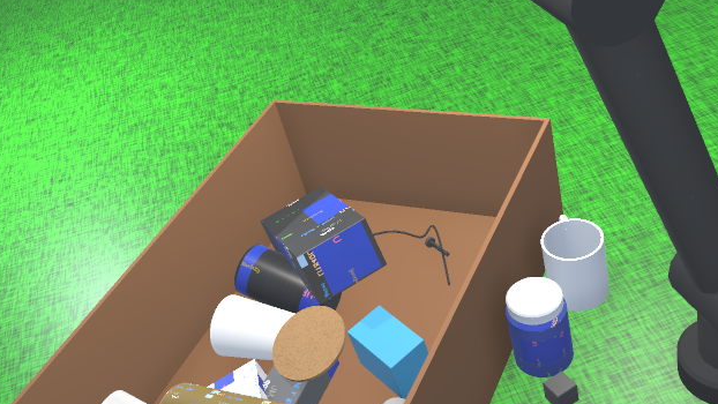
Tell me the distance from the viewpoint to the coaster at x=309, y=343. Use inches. 38.5
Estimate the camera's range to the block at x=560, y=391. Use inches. 38.7
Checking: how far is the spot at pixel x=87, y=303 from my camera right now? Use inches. 52.3
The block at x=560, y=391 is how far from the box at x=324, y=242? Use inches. 12.2
